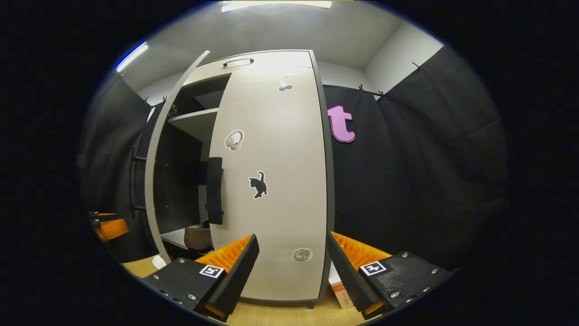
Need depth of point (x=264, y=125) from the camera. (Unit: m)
0.303 m
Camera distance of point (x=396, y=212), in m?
0.627 m
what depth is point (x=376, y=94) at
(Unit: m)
0.846 m
